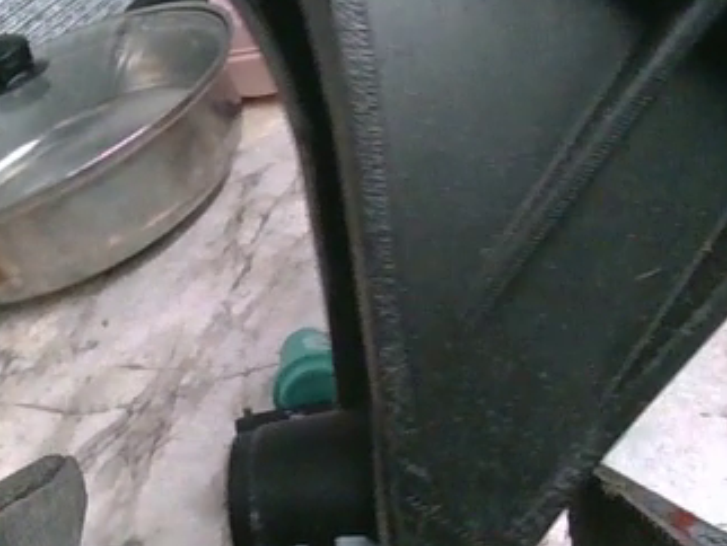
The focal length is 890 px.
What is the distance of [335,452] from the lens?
12.8 cm

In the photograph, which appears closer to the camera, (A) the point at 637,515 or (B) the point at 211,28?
(A) the point at 637,515

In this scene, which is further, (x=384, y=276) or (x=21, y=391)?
(x=21, y=391)

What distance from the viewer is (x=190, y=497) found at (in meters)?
0.35

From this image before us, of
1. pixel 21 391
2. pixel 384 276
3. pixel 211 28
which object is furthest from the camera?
pixel 211 28

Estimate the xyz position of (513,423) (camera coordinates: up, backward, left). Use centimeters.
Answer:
(-1.9, -10.8, -1.8)

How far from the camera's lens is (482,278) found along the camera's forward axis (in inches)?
4.26

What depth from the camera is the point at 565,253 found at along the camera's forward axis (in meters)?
0.11

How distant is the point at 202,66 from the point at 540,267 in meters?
0.51

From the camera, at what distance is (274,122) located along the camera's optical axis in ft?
2.05

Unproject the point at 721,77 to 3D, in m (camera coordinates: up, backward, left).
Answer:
(0.023, -0.108, -0.042)

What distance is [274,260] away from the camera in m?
0.48

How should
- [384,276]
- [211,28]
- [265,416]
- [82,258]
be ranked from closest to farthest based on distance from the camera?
[384,276], [265,416], [82,258], [211,28]

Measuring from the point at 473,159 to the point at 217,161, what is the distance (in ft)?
1.43

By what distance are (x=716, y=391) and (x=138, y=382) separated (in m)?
0.26

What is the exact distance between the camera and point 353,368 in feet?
0.50

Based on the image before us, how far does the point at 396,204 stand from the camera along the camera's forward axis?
0.11m

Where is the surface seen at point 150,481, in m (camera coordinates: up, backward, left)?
(-0.090, -0.371, 0.092)

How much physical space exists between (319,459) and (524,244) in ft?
0.15

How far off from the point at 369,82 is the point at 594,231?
0.03 metres

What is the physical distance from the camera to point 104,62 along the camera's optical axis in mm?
632

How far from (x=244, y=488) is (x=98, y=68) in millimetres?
558

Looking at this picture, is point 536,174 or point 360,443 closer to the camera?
point 536,174
